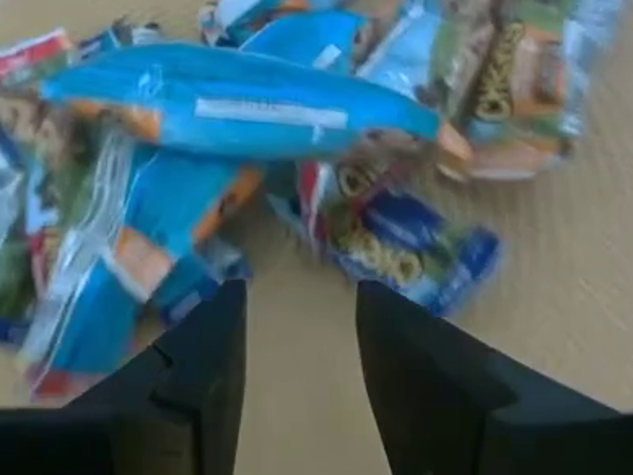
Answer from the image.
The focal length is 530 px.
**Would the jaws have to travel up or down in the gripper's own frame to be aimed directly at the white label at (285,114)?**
Up.

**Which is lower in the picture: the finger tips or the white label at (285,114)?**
The finger tips.

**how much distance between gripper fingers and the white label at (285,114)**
~2.4 in.

